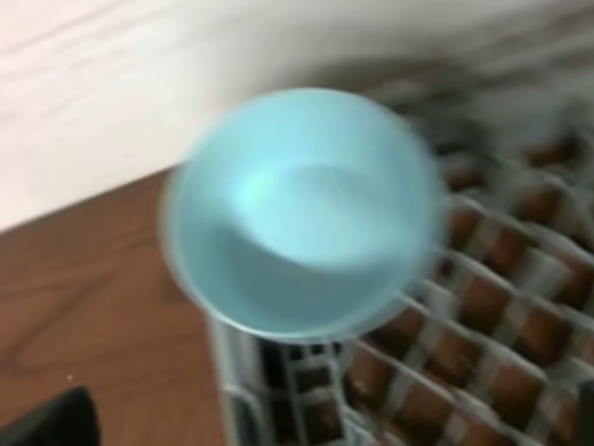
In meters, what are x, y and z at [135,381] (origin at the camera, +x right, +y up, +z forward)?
(-0.109, -0.108, 0.383)

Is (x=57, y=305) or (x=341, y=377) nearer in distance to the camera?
(x=341, y=377)

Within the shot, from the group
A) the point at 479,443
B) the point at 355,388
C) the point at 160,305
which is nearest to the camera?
the point at 479,443

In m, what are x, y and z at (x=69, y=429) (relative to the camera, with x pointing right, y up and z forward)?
(-0.034, -0.031, 0.086)

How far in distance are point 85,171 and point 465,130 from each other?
10.41 inches

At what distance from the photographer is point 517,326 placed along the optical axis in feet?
1.075

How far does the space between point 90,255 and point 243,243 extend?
0.186 meters

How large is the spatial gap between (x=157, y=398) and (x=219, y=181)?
0.175m

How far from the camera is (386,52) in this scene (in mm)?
377

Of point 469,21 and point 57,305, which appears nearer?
point 469,21

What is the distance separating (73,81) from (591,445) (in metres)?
0.320

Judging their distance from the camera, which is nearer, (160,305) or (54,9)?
(54,9)

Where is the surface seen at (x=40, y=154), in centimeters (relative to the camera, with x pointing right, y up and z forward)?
(-16.9, 4.5, 37.6)

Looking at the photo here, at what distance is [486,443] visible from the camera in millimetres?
310

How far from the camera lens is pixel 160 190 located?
1.403ft

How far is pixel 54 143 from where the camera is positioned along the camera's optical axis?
37.1 cm

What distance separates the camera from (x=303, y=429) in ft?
1.078

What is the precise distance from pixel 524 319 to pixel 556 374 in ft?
0.117

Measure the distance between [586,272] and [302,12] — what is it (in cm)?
22.8

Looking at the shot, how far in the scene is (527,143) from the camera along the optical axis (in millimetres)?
353

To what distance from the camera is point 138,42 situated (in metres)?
0.313

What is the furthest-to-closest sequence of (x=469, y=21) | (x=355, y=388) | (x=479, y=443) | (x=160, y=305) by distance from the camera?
(x=160, y=305), (x=469, y=21), (x=355, y=388), (x=479, y=443)

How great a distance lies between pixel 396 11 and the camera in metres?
0.344
